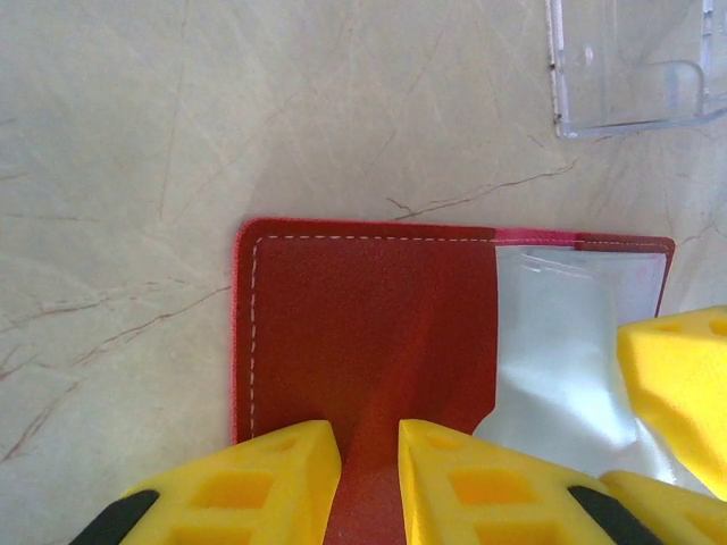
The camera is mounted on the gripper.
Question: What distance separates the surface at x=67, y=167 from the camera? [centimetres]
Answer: 6.2cm

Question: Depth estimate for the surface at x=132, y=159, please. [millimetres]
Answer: 66mm

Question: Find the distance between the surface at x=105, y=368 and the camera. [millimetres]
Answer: 69mm

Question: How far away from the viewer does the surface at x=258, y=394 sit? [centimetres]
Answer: 8.4cm

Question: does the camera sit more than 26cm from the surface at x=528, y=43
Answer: no

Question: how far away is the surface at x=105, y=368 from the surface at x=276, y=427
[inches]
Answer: 1.3in

